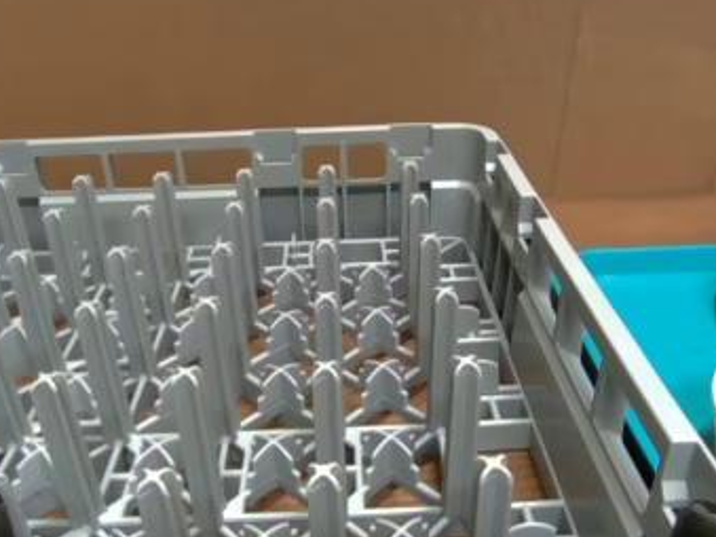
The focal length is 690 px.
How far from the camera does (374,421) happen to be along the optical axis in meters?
0.356

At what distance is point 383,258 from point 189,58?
9.74 inches

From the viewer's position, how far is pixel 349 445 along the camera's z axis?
328 millimetres

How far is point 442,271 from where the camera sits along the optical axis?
474 millimetres

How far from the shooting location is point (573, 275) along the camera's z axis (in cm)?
28.8

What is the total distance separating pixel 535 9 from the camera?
547mm

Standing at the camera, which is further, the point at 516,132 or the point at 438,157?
the point at 516,132

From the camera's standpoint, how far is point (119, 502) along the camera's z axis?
296mm

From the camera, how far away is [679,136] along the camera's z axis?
1.977 ft

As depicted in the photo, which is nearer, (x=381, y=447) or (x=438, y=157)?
(x=381, y=447)

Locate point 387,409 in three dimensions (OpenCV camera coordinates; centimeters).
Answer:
(1.5, 7.2, 35.3)

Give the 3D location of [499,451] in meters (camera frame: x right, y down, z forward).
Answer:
(0.070, 0.091, 0.341)

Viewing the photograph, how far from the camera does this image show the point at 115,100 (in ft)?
1.935

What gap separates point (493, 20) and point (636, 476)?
0.418m

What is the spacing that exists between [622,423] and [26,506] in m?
0.246

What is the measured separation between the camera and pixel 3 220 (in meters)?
0.463

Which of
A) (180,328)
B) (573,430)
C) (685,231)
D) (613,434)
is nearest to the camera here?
(613,434)

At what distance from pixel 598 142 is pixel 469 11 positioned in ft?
0.534

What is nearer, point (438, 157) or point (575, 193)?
point (438, 157)

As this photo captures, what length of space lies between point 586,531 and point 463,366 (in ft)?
0.281

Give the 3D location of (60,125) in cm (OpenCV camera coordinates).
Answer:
(-26.4, -12.6, 60.3)

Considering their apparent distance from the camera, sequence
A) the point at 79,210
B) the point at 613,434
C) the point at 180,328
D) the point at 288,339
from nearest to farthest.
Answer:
1. the point at 613,434
2. the point at 288,339
3. the point at 180,328
4. the point at 79,210

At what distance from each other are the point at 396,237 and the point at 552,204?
199mm
